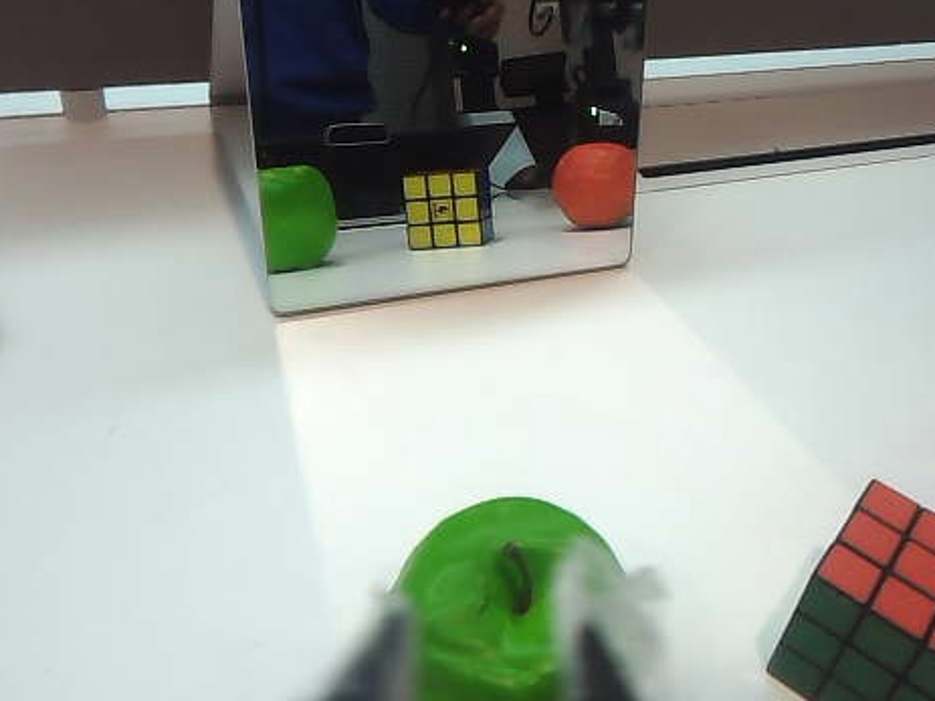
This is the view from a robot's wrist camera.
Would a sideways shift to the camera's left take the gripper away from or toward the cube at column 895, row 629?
away from
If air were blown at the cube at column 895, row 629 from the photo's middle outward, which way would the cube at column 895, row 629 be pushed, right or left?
right
